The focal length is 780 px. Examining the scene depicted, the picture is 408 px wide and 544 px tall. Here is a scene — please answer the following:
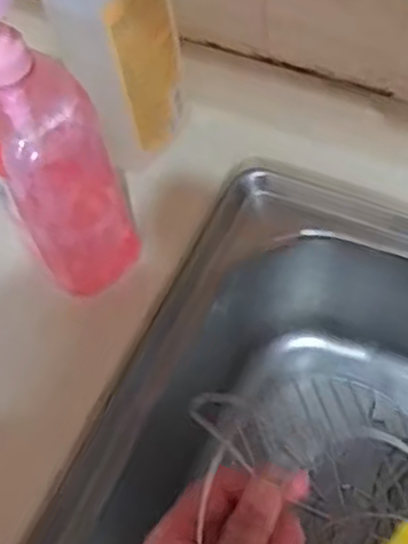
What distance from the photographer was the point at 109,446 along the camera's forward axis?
580 mm

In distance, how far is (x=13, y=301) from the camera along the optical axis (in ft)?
1.993

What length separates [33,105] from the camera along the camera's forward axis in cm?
47.3

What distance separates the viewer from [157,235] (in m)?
0.633

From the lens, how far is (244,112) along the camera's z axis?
0.656 m

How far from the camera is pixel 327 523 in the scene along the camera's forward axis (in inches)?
26.58

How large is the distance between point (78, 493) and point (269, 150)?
1.004ft

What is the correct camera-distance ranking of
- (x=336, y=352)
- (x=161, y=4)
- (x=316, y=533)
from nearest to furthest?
1. (x=161, y=4)
2. (x=316, y=533)
3. (x=336, y=352)

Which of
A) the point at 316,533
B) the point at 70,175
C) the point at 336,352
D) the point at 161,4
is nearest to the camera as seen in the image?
the point at 70,175

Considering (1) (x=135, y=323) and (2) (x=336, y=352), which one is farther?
(2) (x=336, y=352)

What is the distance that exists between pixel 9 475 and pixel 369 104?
1.272 ft

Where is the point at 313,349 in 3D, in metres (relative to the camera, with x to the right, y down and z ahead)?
(0.107, 0.075, 0.756)

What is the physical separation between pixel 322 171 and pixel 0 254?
0.267 meters

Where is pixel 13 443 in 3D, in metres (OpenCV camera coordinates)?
(-0.129, 0.116, 0.549)

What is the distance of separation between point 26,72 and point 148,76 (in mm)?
147

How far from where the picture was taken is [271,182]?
652 millimetres

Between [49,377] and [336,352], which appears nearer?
[49,377]

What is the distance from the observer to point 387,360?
2.493 ft

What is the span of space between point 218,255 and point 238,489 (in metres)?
0.282

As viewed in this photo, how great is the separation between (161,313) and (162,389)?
0.059 metres

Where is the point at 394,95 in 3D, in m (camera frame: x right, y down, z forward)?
(0.152, -0.141, 0.606)

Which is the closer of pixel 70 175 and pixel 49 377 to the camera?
pixel 70 175

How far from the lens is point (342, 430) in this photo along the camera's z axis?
71.6cm
